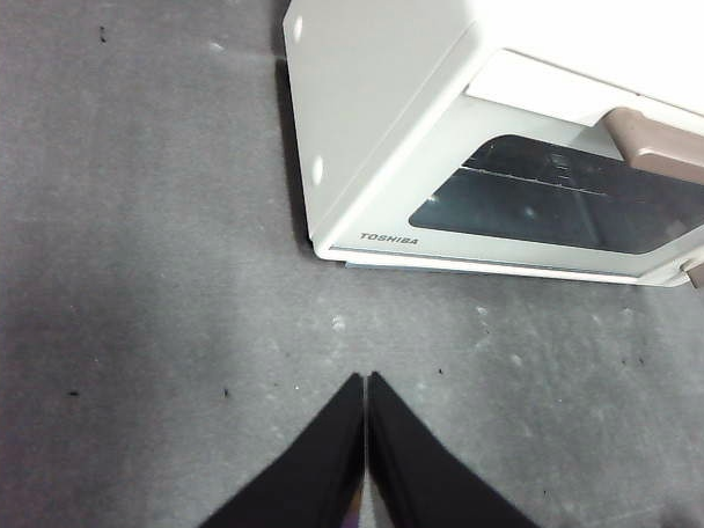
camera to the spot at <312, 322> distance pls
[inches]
approximately 13.3 inches
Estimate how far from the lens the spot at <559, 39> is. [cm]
approximately 19.8 centimetres
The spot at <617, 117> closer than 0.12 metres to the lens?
no
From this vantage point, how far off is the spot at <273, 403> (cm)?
approximately 30.2 centimetres
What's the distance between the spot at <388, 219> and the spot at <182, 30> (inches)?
approximately 9.4 inches
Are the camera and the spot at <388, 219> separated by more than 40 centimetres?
no
